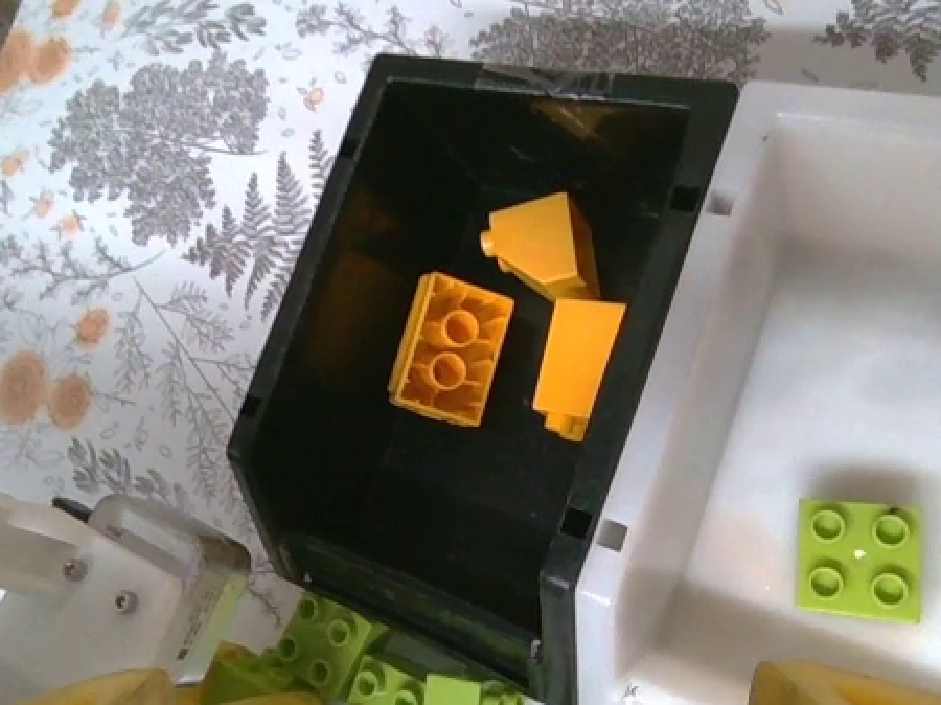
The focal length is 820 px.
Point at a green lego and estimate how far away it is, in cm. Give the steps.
Position in the image: (858, 551)
Edge pixels: (857, 615), (863, 502)
Size in the image = sqrt((863 - 857)^2 + (615 - 502)^2) = 113 px
True size ≈ 3.1 cm
Distance = focal length * true size / size in the image = 820 * 3.1 / 113 = 22.5 cm
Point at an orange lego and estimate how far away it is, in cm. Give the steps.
Position in the image: (458, 319)
Edge pixels: (430, 417), (468, 285)
Size in the image = sqrt((468 - 430)^2 + (417 - 285)^2) = 137 px
True size ≈ 4.9 cm
Distance = focal length * true size / size in the image = 820 * 4.9 / 137 = 29.3 cm
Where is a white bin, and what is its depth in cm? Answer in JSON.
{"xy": [891, 331], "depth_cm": 25.4}
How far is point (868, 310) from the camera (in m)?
0.258
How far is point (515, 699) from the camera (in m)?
0.269
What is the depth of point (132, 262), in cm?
41.3
